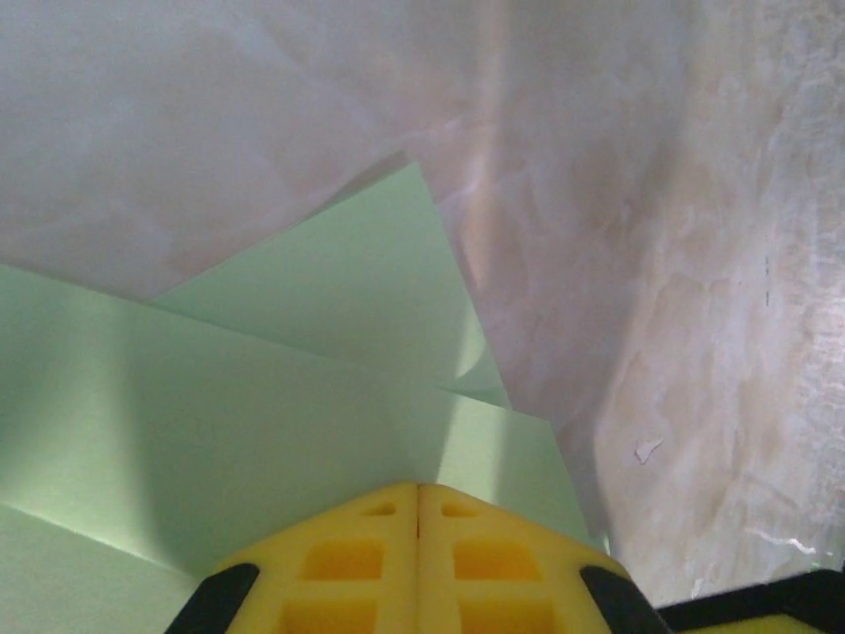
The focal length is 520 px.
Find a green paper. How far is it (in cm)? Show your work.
Position in the image: (362, 287)
Edges: (331, 356), (380, 181)
Apparent size = sqrt((380 - 331)**2 + (356 - 181)**2) = 182 px
Physical size ~ 3.1 cm
Distance from the camera = focal length * physical size / apparent size = 520 * 3.1 / 182 = 8.9 cm
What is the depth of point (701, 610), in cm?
9.9
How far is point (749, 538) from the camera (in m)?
0.220
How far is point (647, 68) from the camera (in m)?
0.146
